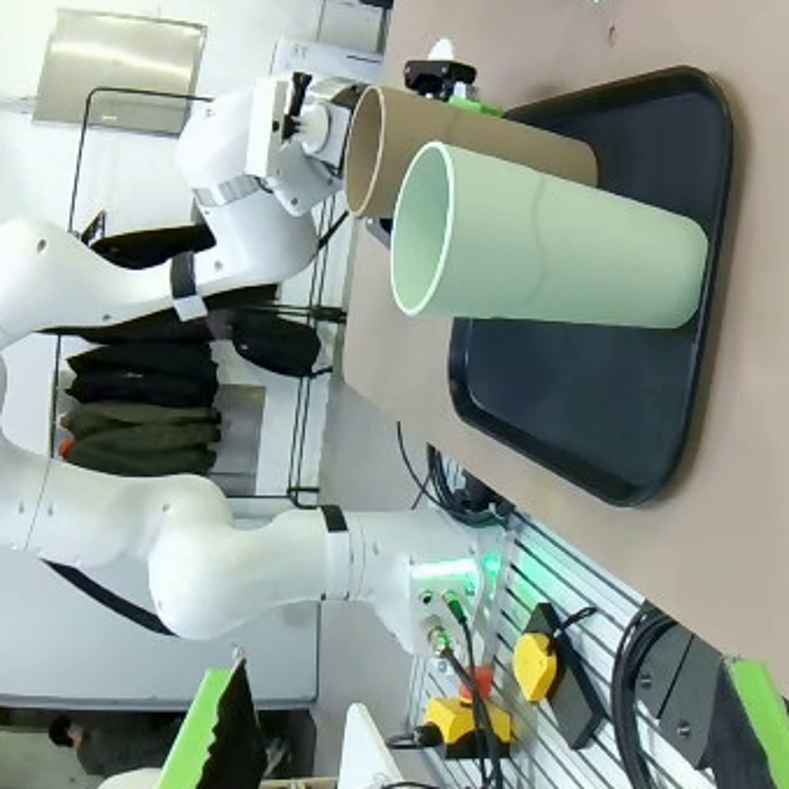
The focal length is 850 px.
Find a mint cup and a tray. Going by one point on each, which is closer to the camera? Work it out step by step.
Mint cup: at (501, 240), depth: about 38.5 cm
Tray: at (590, 399), depth: about 55.7 cm
Comparison: 38.5 < 55.7
Closer: mint cup
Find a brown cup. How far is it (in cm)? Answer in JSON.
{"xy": [394, 124], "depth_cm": 48.8}
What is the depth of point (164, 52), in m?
3.721
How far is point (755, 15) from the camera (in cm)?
40.8
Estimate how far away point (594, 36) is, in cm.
56.8
